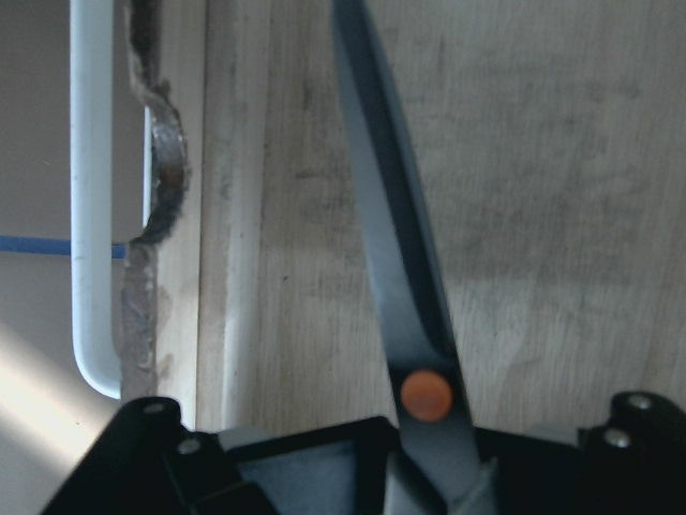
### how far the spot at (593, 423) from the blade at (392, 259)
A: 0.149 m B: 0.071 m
A

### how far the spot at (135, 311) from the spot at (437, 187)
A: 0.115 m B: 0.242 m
A

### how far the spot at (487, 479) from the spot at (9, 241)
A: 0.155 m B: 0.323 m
B

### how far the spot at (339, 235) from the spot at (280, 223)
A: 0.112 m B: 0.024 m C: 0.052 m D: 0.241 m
B

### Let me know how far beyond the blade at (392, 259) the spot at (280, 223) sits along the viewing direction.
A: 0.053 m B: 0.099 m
B

